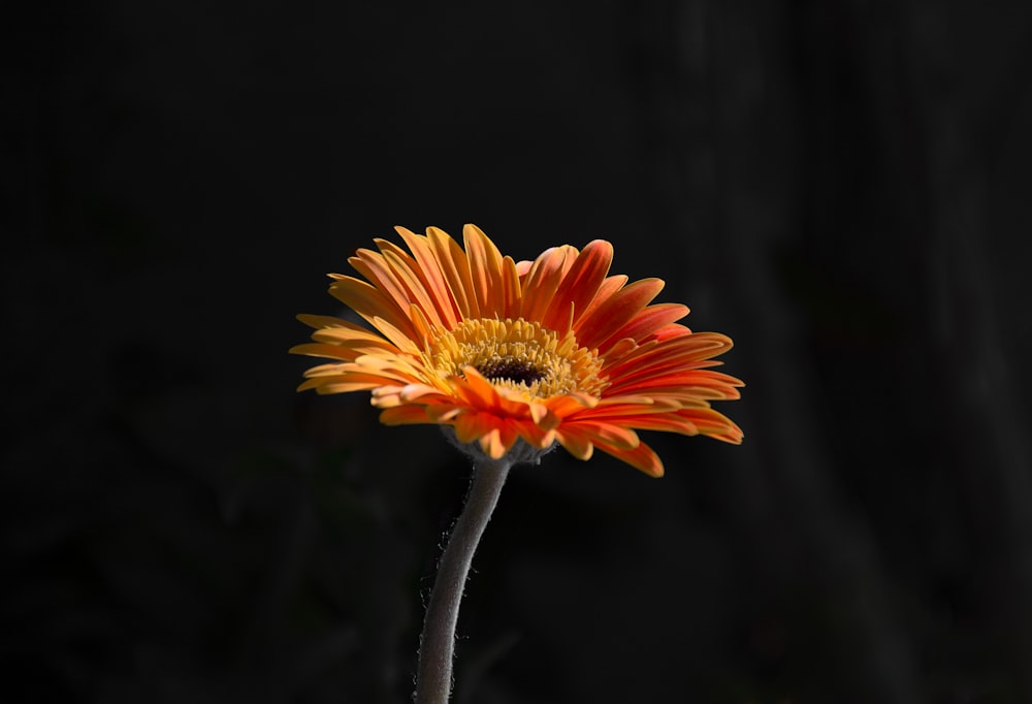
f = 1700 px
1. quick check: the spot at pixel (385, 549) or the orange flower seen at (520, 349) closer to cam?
The orange flower seen at (520, 349).
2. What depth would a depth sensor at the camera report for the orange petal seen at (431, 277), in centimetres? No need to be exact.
About 36 cm.
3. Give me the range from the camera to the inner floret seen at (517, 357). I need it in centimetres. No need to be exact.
About 37 cm.
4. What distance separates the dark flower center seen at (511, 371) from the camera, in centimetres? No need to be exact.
About 37 cm.
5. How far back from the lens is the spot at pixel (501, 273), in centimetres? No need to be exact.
About 36 cm.
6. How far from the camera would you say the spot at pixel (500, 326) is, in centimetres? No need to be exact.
About 37 cm.
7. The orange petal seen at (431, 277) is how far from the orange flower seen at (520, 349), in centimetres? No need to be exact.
About 3 cm.
